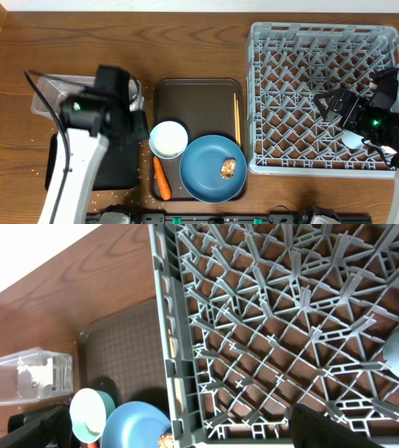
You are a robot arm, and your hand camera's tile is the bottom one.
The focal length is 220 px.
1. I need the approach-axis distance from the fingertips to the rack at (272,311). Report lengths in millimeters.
283 millimeters along the approach axis.
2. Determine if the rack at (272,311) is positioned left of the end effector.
no
